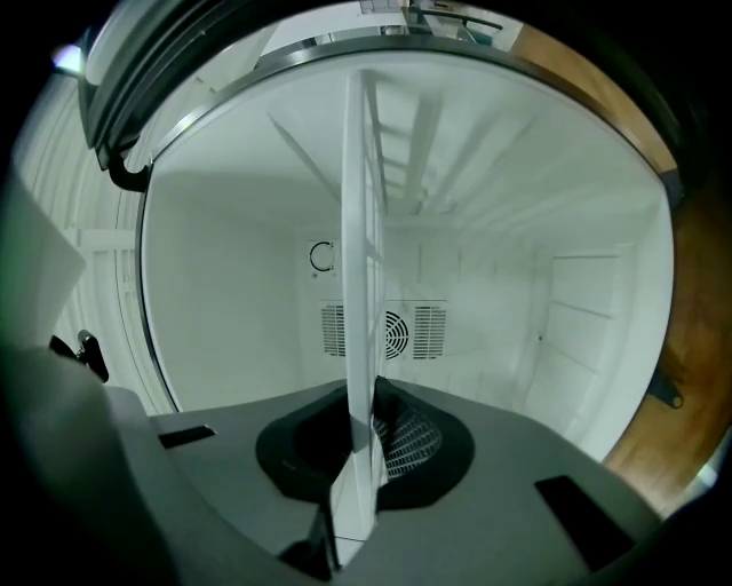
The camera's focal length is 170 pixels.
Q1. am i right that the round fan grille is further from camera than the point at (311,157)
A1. Yes

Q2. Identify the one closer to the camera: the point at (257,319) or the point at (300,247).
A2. The point at (257,319)

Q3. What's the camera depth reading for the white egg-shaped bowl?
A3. I don't see a white egg-shaped bowl.

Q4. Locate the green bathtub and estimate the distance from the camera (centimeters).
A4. This photo doesn't show any green bathtub.

